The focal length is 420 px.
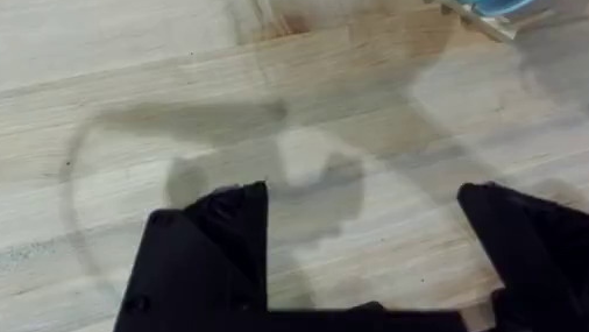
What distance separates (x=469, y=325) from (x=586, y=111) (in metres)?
0.277

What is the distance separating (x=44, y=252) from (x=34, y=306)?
0.172 feet

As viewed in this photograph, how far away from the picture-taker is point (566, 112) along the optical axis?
499 mm

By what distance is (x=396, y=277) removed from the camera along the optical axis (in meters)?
0.464

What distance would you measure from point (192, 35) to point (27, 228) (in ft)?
0.773

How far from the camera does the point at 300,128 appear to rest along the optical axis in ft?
1.406

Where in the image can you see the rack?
[475,14]

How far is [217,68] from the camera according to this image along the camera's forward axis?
1.329 ft

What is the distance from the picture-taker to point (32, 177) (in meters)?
0.372

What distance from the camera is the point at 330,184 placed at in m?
0.440

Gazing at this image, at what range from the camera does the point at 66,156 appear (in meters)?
0.378

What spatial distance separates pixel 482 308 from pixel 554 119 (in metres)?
0.227

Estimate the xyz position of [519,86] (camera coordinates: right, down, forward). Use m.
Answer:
(0.247, -0.087, 0.483)

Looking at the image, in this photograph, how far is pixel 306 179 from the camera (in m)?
0.433

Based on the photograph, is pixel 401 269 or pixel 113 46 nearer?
pixel 113 46

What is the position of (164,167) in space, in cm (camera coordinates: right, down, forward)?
(-12.5, 0.1, 40.0)

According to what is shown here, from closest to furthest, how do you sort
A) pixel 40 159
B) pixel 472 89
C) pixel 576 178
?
1. pixel 40 159
2. pixel 472 89
3. pixel 576 178
